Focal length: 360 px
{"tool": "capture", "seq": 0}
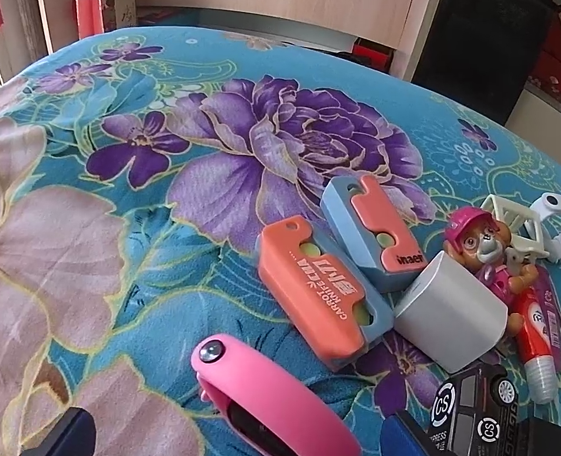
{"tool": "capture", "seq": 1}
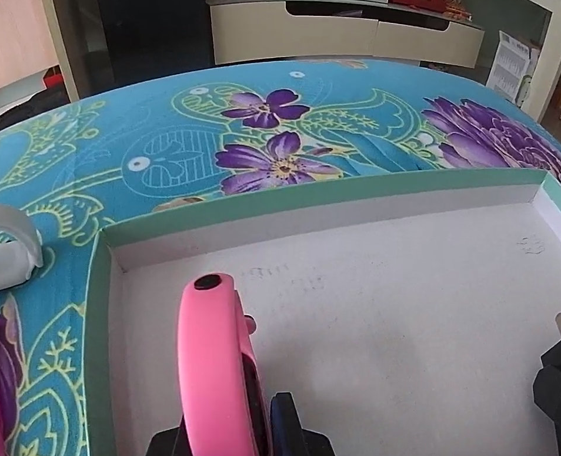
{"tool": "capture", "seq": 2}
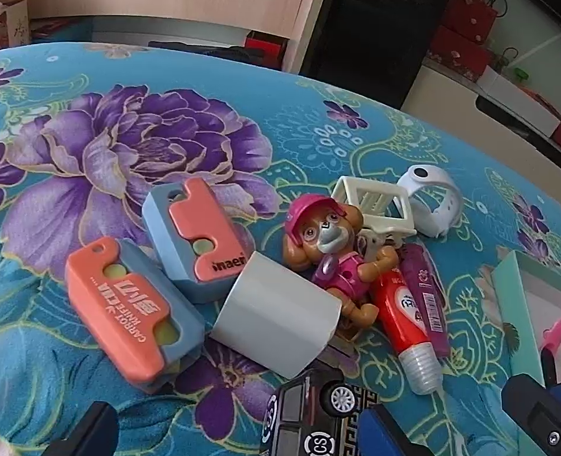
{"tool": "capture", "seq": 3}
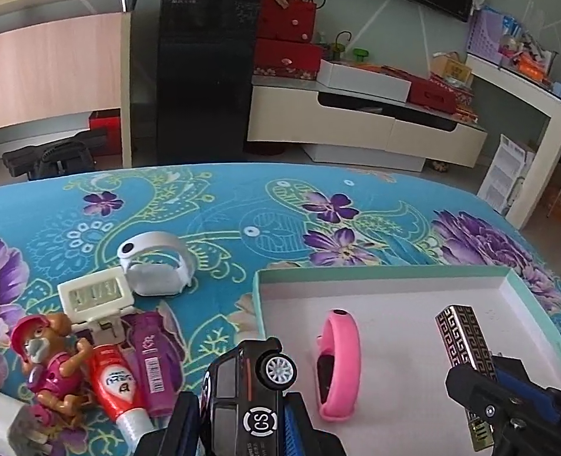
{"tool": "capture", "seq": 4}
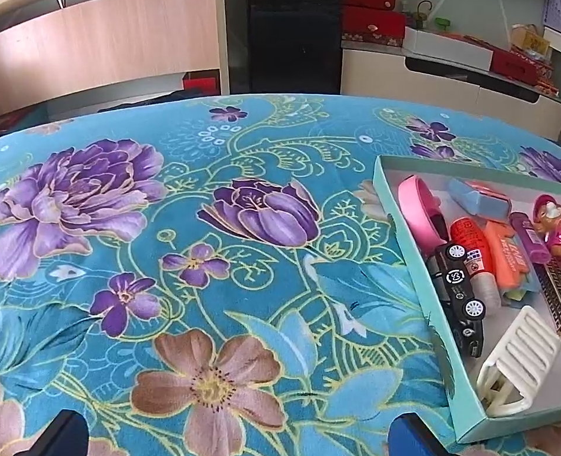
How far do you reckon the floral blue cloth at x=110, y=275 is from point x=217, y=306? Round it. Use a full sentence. A straight line from the floral blue cloth at x=110, y=275 to point x=217, y=306 would be 8 cm long.
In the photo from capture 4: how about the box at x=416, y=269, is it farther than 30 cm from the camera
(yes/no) no
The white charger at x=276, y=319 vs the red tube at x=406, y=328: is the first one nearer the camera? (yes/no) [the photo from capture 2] yes
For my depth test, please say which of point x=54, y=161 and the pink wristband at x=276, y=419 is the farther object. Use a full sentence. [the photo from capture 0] Between the pink wristband at x=276, y=419 and point x=54, y=161, the one that lies farther from the camera is point x=54, y=161.
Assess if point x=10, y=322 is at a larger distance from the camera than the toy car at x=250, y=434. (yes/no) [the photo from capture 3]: yes
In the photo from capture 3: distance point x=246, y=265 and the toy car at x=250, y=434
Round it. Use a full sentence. From point x=246, y=265 to the toy car at x=250, y=434 it is 22 cm.
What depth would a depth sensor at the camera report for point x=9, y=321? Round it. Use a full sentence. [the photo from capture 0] The estimated depth of point x=9, y=321 from the camera is 13 cm.
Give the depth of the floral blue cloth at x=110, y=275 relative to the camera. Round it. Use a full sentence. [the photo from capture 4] Along the camera's viewing axis, the floral blue cloth at x=110, y=275 is 22 cm out.
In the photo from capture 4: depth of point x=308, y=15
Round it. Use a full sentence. Point x=308, y=15 has a depth from the camera of 112 cm.
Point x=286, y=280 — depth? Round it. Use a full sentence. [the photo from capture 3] Looking through the camera, point x=286, y=280 is about 27 cm away.
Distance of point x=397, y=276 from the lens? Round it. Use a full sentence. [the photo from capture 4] The camera's distance to point x=397, y=276 comes out to 23 cm.
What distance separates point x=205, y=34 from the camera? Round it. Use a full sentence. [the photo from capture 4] The camera sees point x=205, y=34 at a depth of 128 cm.
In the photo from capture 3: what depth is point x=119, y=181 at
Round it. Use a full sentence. Seen from the camera, point x=119, y=181 lies at a depth of 38 cm.
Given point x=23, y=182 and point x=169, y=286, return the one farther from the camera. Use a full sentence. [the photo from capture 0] Of the two, point x=23, y=182 and point x=169, y=286, the farther is point x=23, y=182.
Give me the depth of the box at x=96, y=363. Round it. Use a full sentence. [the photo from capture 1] Measured from the camera, the box at x=96, y=363 is 11 cm away.
